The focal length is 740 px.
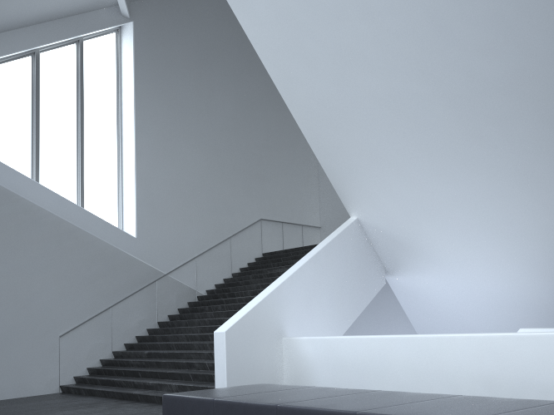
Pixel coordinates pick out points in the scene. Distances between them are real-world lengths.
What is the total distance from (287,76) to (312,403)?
8.29 metres

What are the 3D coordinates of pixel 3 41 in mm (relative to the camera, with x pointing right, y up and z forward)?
(-6080, 3708, 17141)

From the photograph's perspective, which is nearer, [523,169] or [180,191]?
[523,169]

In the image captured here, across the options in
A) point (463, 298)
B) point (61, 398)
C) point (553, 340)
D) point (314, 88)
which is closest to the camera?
point (553, 340)

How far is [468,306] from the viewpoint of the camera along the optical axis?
17.0 m

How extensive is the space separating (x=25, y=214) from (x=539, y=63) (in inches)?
468

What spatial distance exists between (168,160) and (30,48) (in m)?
4.72

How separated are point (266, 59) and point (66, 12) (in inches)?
266

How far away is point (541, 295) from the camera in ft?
47.3

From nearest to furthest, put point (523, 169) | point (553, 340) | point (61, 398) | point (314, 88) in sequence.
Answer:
1. point (553, 340)
2. point (523, 169)
3. point (314, 88)
4. point (61, 398)

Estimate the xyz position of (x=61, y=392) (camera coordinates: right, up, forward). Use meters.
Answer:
(-4.88, -4.21, 17.11)

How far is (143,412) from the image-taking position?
12.2 m

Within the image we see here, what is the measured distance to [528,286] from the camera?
569 inches

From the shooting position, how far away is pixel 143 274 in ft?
63.9

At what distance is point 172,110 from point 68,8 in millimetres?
4032

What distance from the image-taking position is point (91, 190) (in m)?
19.3

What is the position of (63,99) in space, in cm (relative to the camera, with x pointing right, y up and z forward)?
(-530, 269, 1898)

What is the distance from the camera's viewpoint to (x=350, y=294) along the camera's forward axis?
16.3 m

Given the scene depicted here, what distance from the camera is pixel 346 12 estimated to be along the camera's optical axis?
1147 cm

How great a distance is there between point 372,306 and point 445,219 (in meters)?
9.87

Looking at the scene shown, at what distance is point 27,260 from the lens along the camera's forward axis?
16854mm

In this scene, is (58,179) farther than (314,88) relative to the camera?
Yes

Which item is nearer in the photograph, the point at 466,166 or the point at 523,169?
the point at 523,169
